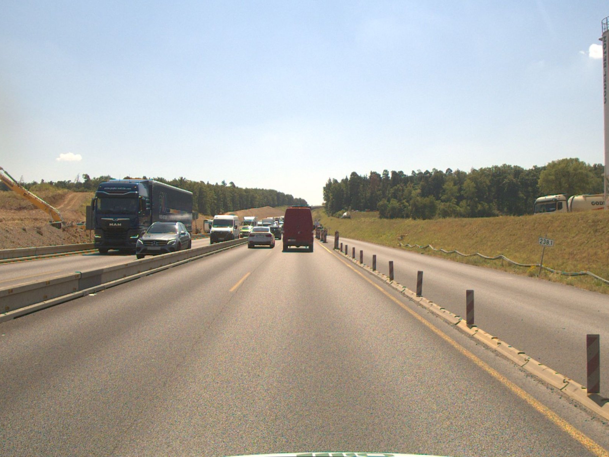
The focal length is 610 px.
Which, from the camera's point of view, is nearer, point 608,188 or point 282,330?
point 282,330

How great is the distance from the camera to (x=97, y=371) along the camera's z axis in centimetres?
649

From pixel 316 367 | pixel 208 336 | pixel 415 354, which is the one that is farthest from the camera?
pixel 208 336

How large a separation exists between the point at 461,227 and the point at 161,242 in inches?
1154

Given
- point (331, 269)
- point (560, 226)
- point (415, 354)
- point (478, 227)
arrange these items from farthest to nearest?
point (478, 227), point (560, 226), point (331, 269), point (415, 354)

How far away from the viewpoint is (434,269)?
23046 mm

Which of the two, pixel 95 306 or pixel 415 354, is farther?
pixel 95 306

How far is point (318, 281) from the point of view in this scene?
1718 centimetres

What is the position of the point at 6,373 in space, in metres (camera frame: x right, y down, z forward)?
(-3.15, 1.46, 6.54)

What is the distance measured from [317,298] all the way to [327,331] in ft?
14.0

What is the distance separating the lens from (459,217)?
201 ft

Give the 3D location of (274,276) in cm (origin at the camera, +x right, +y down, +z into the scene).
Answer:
(-91, 141, 1883)

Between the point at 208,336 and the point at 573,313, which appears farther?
the point at 573,313

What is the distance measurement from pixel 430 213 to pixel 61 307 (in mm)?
57588

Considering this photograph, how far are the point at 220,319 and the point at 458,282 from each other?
9.67 metres

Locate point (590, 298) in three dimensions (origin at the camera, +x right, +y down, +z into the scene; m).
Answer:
(6.53, 1.52, 13.93)

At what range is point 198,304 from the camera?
39.7 ft

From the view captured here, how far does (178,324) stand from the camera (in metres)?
9.58

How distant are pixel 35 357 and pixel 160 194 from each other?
31.3 m

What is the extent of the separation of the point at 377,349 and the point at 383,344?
305mm

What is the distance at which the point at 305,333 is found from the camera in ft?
28.9

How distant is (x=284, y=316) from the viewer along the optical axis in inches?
419

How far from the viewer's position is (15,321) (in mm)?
9776
